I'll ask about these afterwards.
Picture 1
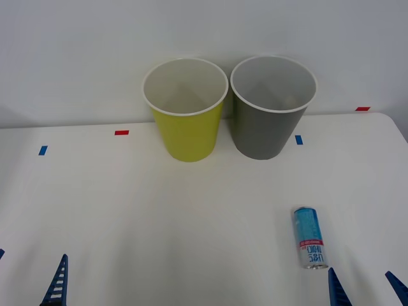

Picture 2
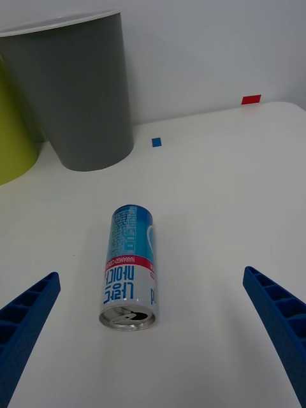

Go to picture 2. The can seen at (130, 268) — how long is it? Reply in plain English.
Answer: 13.6 cm.
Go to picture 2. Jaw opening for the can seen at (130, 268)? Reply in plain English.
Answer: Around 5.0 cm across.
